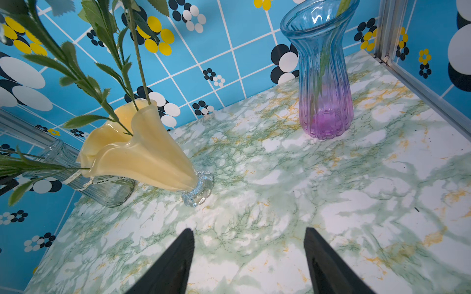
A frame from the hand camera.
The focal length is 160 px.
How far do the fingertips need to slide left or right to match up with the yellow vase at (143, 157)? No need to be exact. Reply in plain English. Estimate: 162 millimeters left.
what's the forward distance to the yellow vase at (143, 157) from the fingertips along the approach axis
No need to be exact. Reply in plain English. Roughly 159 millimeters.
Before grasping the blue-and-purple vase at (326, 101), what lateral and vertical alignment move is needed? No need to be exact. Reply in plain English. 150 millimeters right and 16 millimeters up.
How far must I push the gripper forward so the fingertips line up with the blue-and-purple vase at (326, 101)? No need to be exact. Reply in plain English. The blue-and-purple vase at (326, 101): 245 millimeters.
